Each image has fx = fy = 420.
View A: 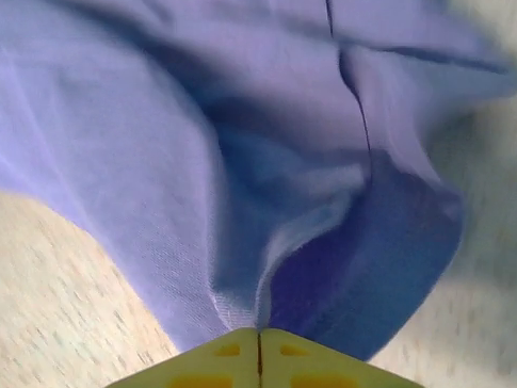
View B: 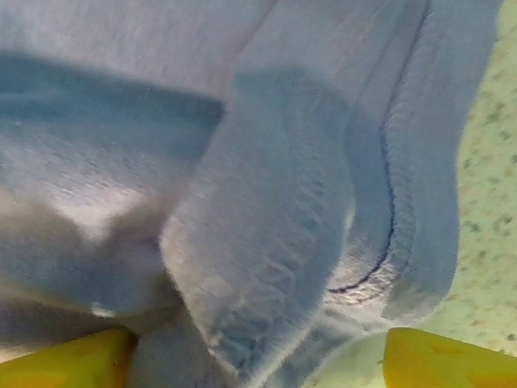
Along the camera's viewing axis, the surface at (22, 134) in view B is eight centimetres out.
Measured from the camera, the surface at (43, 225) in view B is eight centimetres away.
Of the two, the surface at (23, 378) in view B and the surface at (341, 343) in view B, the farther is the surface at (341, 343) in view B.
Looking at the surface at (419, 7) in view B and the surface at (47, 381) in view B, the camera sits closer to the surface at (47, 381) in view B.
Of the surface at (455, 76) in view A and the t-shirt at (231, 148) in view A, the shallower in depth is the surface at (455, 76) in view A.
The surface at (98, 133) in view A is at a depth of twenty-four centimetres.
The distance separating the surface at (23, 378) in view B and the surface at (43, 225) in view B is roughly three centimetres.
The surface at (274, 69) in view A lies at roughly twenty centimetres from the camera.
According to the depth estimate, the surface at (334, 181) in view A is eighteen centimetres from the camera.
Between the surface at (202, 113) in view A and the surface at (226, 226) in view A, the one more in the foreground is the surface at (226, 226) in view A.
